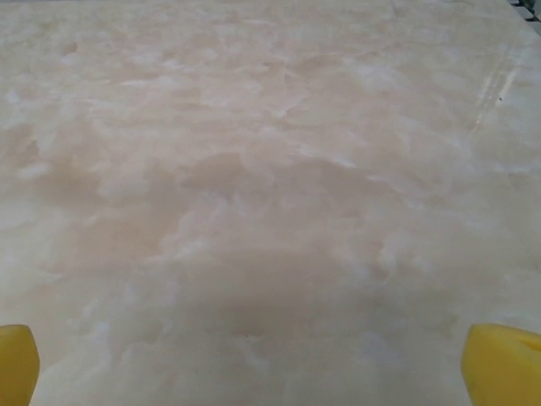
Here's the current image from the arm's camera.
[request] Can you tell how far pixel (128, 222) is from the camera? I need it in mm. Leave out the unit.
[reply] 216
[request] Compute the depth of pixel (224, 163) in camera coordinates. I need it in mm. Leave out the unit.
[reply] 245
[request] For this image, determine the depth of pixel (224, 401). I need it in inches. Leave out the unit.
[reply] 6.5
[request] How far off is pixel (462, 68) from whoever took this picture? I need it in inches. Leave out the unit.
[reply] 12.3
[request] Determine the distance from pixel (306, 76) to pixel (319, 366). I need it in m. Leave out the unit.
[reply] 0.199
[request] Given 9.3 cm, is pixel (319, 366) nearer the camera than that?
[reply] No.
